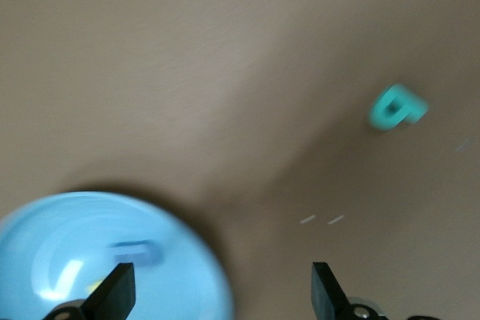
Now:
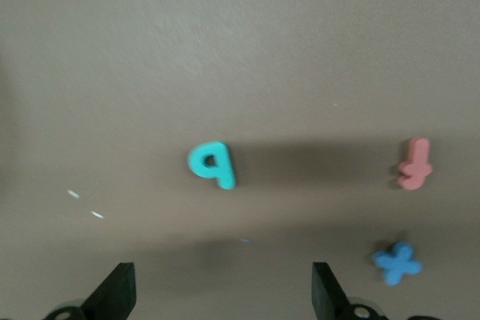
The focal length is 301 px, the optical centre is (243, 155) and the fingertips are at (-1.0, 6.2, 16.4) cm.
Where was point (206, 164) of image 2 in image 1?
[393, 111]
